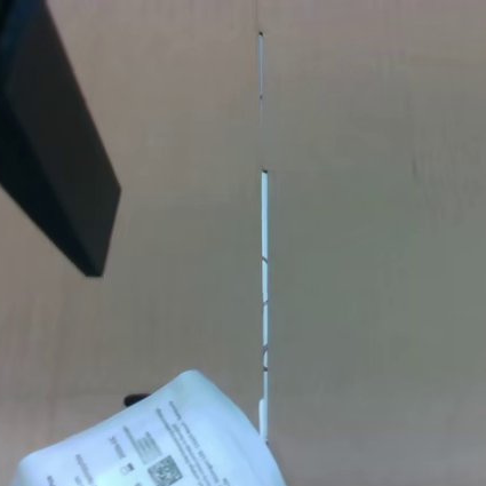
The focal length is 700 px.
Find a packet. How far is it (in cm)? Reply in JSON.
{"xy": [160, 479], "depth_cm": 22.3}
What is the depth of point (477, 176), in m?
0.34
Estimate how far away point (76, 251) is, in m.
0.11
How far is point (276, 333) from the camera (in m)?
0.28
